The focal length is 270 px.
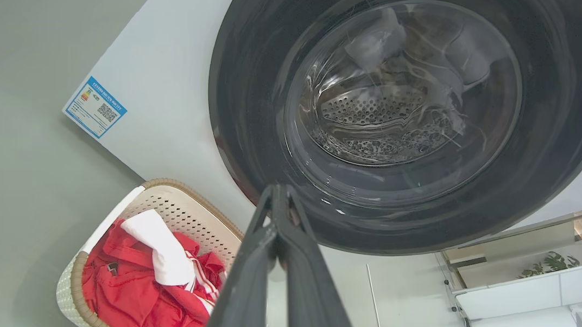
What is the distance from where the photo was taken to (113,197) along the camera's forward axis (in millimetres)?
493

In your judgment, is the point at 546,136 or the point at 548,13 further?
the point at 546,136

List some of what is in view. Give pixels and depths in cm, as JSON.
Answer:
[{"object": "basket", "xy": [91, 325], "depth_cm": 27.1}]

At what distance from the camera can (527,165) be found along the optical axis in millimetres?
360

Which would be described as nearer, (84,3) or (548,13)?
(548,13)

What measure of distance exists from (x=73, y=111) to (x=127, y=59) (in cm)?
18.5

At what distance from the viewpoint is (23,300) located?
1.046 feet

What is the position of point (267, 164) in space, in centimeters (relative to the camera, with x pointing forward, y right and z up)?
(42.0, -3.7, -0.1)

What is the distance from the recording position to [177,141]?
45.2 cm

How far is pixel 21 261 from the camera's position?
33.6 centimetres

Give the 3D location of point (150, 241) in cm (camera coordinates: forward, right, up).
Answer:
(39.4, -22.2, -12.3)

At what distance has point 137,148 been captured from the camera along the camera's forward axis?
48.0 cm

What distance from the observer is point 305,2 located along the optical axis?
0.985 feet

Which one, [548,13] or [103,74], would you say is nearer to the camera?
[548,13]

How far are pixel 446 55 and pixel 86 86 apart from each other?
1.760 ft

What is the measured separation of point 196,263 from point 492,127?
0.530 meters

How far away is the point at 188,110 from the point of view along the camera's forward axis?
413mm

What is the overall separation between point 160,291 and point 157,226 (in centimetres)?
10.3
